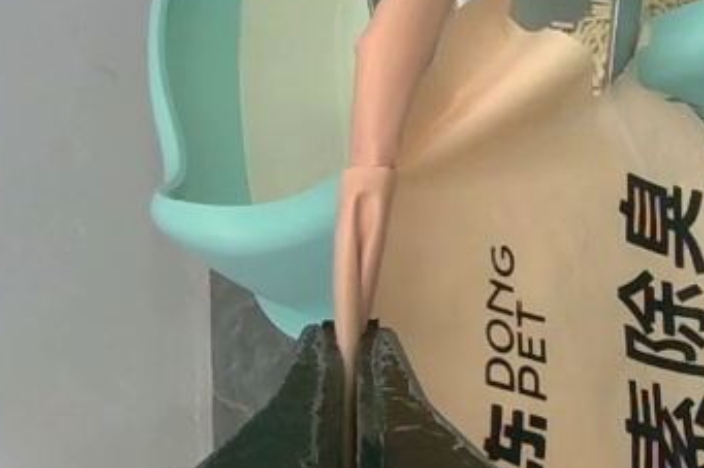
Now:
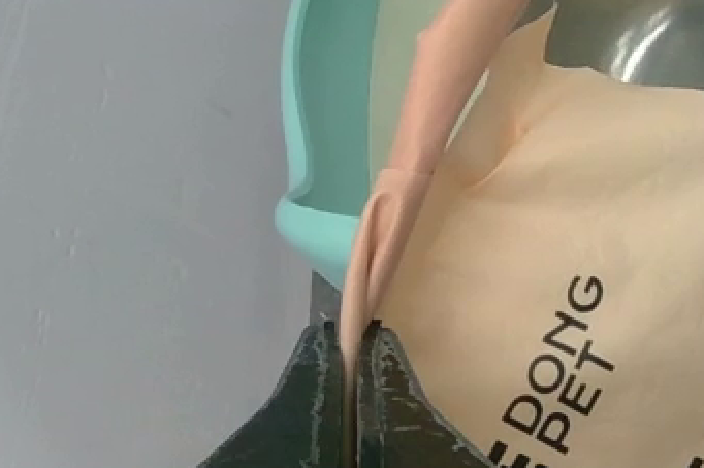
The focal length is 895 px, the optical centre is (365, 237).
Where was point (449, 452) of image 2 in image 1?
on the gripper
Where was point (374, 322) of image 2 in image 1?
on the gripper
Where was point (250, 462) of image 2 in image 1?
on the gripper
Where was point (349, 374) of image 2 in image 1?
on the gripper
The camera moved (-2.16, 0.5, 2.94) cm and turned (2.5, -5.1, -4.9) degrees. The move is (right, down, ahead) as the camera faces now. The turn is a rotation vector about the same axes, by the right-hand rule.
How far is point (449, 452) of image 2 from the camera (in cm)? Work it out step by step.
In image 1: it moves with the camera, so can't triangulate
Depth ≈ 9.3 cm
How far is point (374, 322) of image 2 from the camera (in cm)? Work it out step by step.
In image 1: it moves with the camera, so can't triangulate
Depth ≈ 14.6 cm
